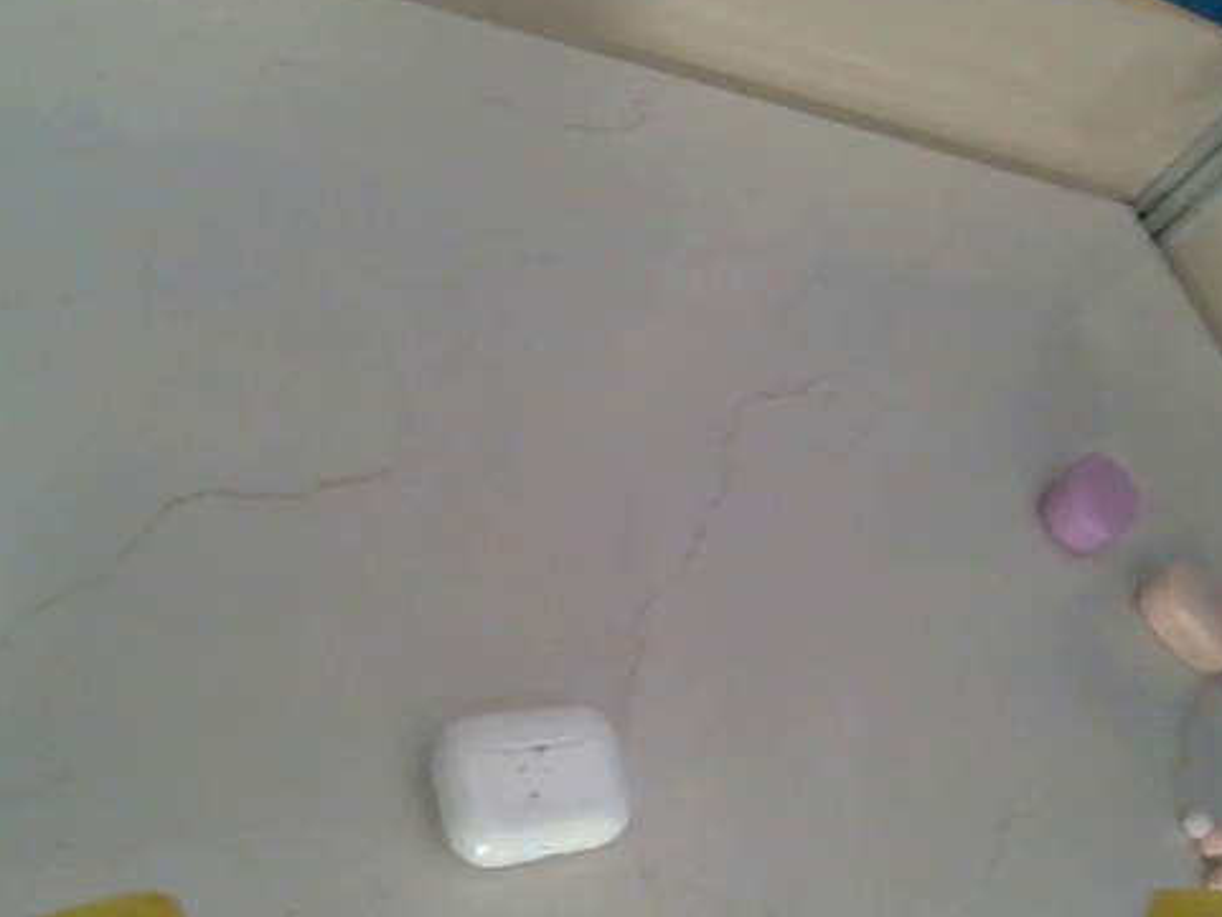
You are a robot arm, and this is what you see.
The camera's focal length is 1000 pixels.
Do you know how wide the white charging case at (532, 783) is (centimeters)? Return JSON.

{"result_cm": 5.8}

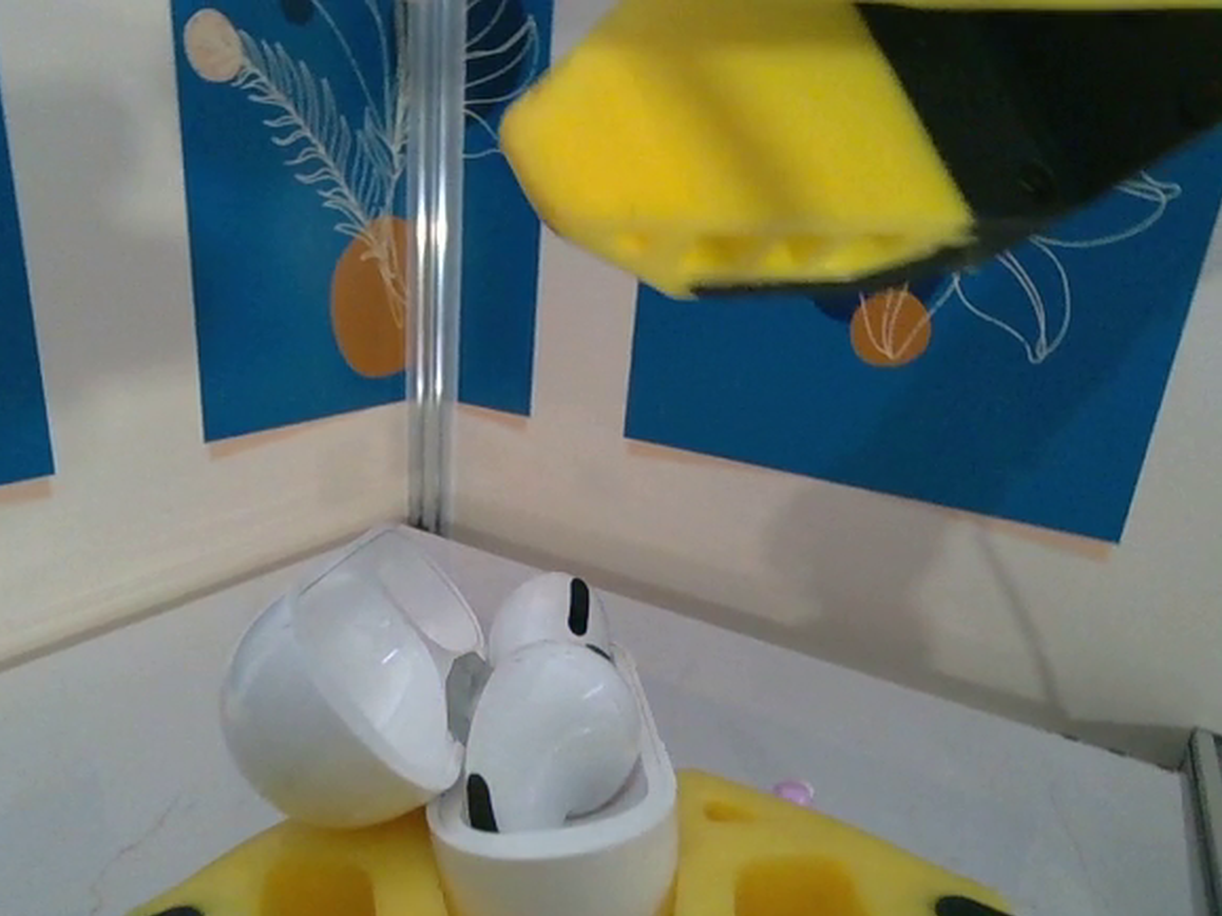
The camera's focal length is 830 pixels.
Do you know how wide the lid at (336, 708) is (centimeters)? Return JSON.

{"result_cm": 2.0}

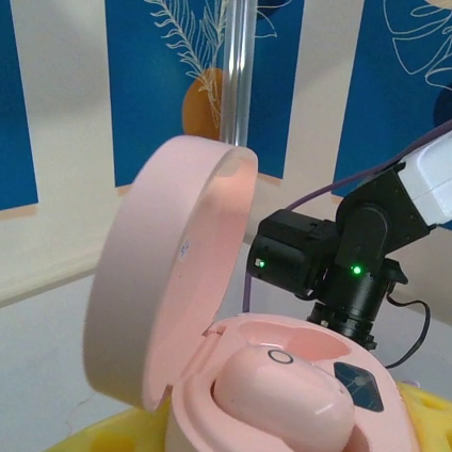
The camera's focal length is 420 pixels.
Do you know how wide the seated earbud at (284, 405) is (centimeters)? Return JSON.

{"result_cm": 1.4}

